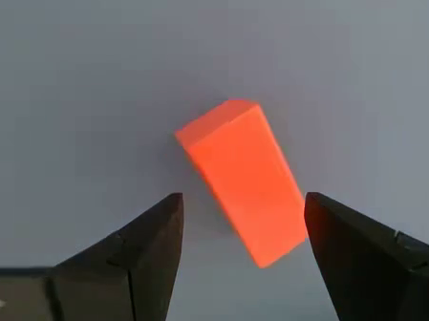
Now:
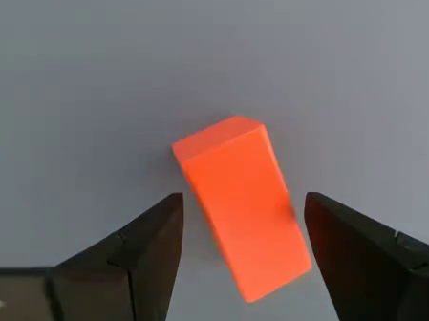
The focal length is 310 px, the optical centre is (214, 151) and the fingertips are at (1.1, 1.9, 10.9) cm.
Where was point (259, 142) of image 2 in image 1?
[256, 123]
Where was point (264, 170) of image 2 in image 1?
[264, 150]
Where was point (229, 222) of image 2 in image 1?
[236, 199]
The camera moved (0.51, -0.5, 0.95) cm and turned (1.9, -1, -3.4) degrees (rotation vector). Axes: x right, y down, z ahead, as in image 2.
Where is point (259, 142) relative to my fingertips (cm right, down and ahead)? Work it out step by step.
Same point in image 1: (256, 123)
Lens distortion: small
Corrected for the turn = (256, 123) rotated by (-1.9, 1, 3.4) degrees = (263, 136)
Shift in y = 136 − 142 = -6 px, too small to triangulate
Depth ≈ 9.8 cm
Right of the camera = (x − centre x) × depth ÷ focal length = (259 − 214) × 9.8 ÷ 310 = 1.4 cm
Down from the camera = (y − centre y) × depth ÷ focal length = (142 − 151) × 9.8 ÷ 310 = -0.3 cm
From the fingertips = (right, down, depth) − fingertips = (1.4, -0.3, 9.8) − (1.1, 1.9, 10.9) = (0.3, -2.2, -1.1) cm
Between the fingers? no
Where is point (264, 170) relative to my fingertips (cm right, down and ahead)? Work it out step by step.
Same point in image 1: (264, 150)
Lens distortion: small
Corrected for the turn = (264, 150) rotated by (-1.9, 1, 3.4) degrees = (269, 163)
Shift in y = 163 − 170 = -7 px, too small to triangulate
Depth ≈ 10.1 cm
Right of the camera = (x − centre x) × depth ÷ focal length = (264 − 214) × 10.1 ÷ 310 = 1.6 cm
Down from the camera = (y − centre y) × depth ÷ focal length = (170 − 151) × 10.1 ÷ 310 = 0.6 cm
From the fingertips = (right, down, depth) − fingertips = (1.6, 0.6, 10.1) − (1.1, 1.9, 10.9) = (0.5, -1.3, -0.8) cm
Between the fingers? maybe
